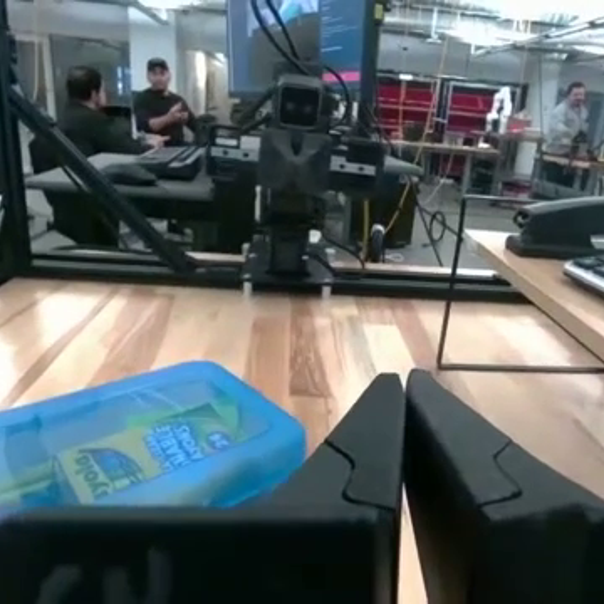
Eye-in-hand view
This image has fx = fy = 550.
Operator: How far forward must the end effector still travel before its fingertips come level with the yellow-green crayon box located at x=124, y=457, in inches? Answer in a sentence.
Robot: Projected onto the approach axis, the distance from the fingertips to the yellow-green crayon box located at x=124, y=457 comes to 6.3 inches.
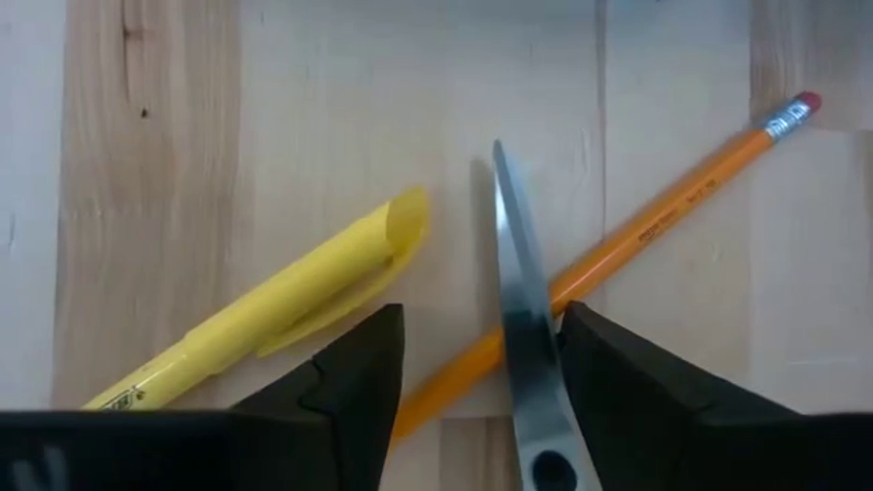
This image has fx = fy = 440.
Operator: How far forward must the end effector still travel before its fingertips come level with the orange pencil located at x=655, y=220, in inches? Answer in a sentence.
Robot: Projected onto the approach axis, the distance from the fingertips to the orange pencil located at x=655, y=220 comes to 0.6 inches.
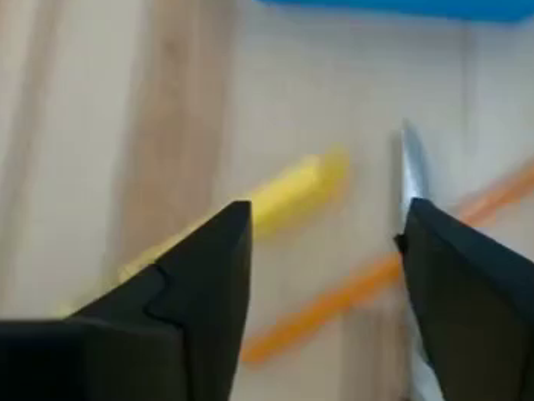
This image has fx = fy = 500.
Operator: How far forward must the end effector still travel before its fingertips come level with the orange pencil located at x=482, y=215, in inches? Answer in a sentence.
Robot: Projected onto the approach axis, the distance from the fingertips to the orange pencil located at x=482, y=215 comes to 2.6 inches.
